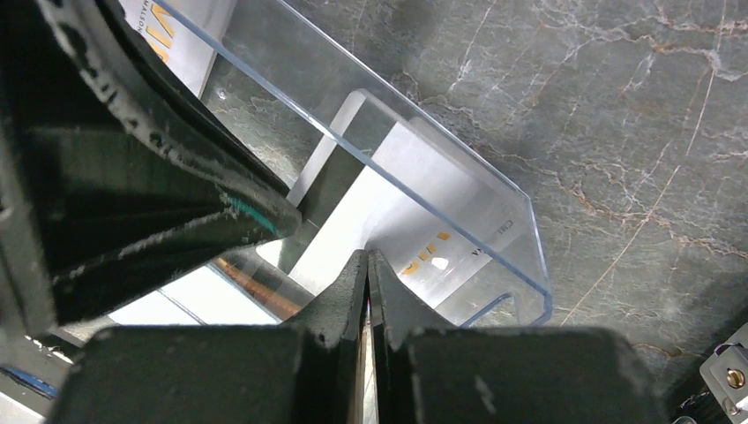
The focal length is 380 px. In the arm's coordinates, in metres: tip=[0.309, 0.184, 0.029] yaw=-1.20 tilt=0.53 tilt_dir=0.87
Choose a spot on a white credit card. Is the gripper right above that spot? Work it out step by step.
White credit card: at (183, 50)
Spot straight below the gripper: (382, 233)
Error right in the image: about -0.086 m
Error up in the image: about 0.074 m
Image right, in the arm's axes = (cos(yaw), sin(yaw)) = (cos(-1.20), sin(-1.20)) = (0.362, -0.932)
Image up, in the arm's axes = (-sin(yaw), cos(yaw)) = (0.932, 0.362)
Move = error right * image right + error up * image up = -0.086 * (0.362, -0.932) + 0.074 * (0.932, 0.362) = (0.038, 0.107) m
Target = tip + move = (0.309, 0.184) + (0.038, 0.107) = (0.347, 0.291) m
Distance to move = sqrt(0.038^2 + 0.107^2) = 0.114 m
Lined up (within 0.02 m)? 0.114 >= 0.02, so no
